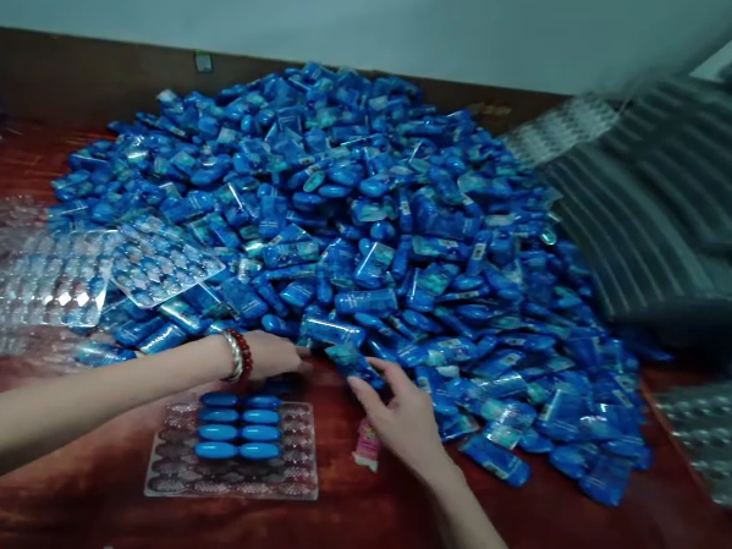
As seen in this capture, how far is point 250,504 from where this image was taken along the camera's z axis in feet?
1.106

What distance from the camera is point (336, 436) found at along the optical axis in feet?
1.368

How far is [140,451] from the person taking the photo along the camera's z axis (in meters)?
0.333

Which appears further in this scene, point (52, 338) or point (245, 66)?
point (245, 66)

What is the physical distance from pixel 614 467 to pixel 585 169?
0.570 meters

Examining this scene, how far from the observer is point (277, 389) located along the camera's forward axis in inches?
16.73

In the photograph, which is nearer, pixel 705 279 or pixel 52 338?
pixel 52 338

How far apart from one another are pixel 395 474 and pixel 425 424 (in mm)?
128

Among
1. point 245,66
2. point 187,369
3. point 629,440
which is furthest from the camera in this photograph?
point 245,66

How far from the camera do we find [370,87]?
2.287 ft

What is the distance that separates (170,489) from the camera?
312 mm

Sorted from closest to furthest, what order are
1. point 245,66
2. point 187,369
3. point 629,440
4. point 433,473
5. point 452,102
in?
point 187,369 → point 433,473 → point 629,440 → point 245,66 → point 452,102

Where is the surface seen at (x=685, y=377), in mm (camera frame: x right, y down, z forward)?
(416, 193, 662)

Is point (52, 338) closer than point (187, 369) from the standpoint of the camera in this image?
No

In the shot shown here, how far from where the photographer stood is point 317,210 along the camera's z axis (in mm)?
538

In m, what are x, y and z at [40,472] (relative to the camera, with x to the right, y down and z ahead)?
(-0.312, 0.259, 0.284)

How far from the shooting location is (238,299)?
442 mm

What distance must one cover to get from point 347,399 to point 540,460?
228 mm

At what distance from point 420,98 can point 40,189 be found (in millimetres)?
681

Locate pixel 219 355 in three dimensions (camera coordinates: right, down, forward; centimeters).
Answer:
(-12.0, 8.9, 29.6)

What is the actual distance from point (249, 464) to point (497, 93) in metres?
0.909

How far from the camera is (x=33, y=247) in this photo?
0.379 m

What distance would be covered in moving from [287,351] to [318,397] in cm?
10.7
